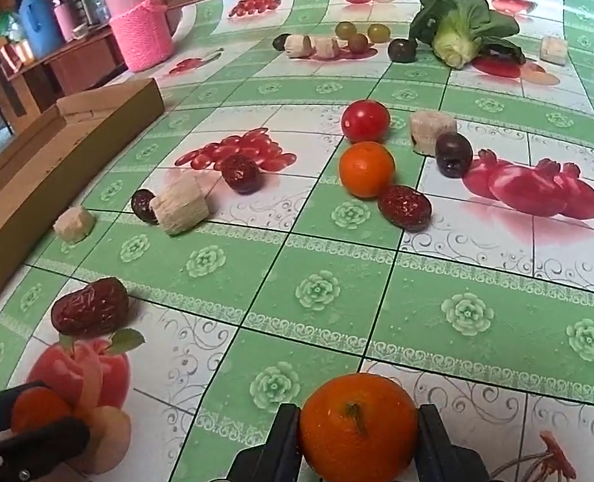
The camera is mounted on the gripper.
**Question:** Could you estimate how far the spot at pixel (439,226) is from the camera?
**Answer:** 19.4 cm

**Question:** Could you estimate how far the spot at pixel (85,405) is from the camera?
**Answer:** 16.1 cm

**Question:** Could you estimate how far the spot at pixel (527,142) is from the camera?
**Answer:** 23.7 cm

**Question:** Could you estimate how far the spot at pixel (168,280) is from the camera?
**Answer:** 20.6 cm

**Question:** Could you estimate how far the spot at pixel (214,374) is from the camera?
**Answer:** 16.0 cm

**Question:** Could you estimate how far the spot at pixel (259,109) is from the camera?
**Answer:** 32.4 cm

